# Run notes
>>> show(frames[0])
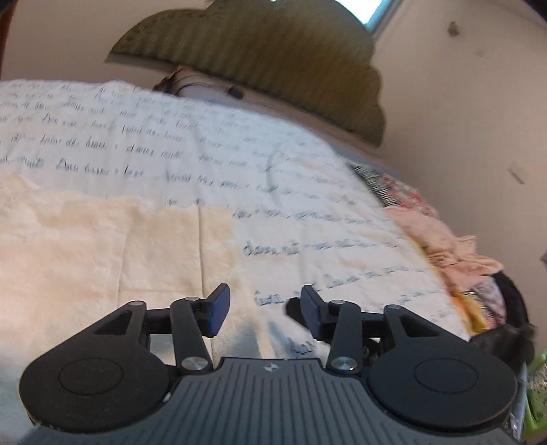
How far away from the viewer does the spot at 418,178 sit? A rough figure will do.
Approx. 1696mm.
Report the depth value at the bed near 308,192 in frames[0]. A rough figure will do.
Approx. 488mm.
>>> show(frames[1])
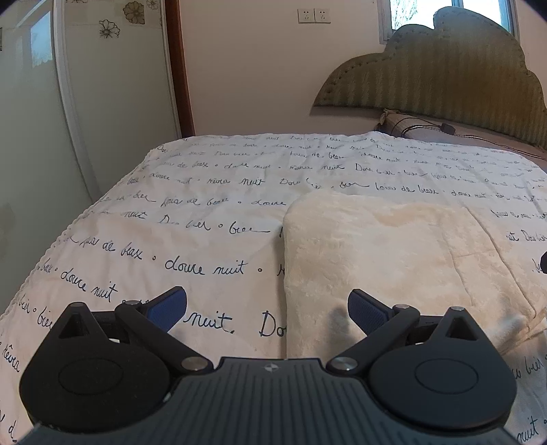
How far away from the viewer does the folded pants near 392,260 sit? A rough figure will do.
Approx. 201mm.
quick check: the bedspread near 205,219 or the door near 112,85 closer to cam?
The bedspread.
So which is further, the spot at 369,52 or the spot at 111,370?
The spot at 369,52.
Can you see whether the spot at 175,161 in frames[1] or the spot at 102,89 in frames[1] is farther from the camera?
The spot at 102,89 in frames[1].
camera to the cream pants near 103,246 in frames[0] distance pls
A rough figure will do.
Approx. 195mm.
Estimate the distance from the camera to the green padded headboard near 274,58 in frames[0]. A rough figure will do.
Approx. 1203mm.
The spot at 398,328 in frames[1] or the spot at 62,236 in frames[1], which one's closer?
The spot at 398,328 in frames[1].
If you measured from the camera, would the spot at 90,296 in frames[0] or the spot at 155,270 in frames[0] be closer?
The spot at 90,296 in frames[0].
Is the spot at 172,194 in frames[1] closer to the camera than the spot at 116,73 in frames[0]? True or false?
True.
